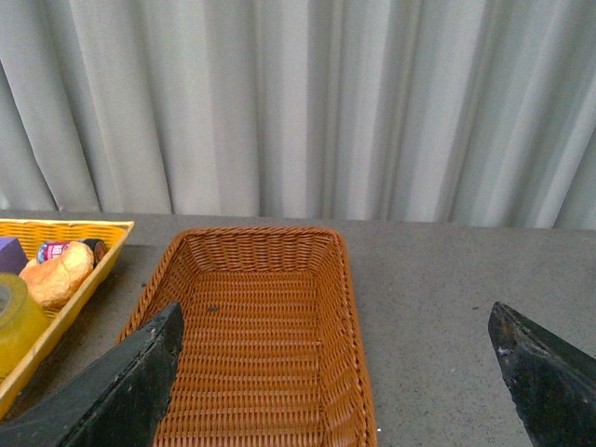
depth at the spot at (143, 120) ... 0.625 metres
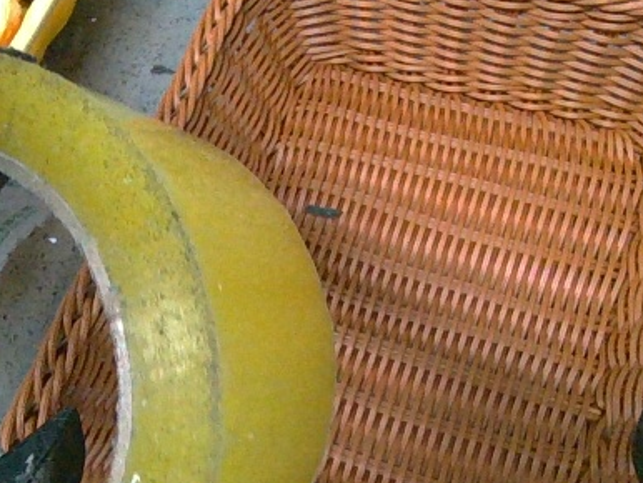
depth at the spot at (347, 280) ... 0.295 metres
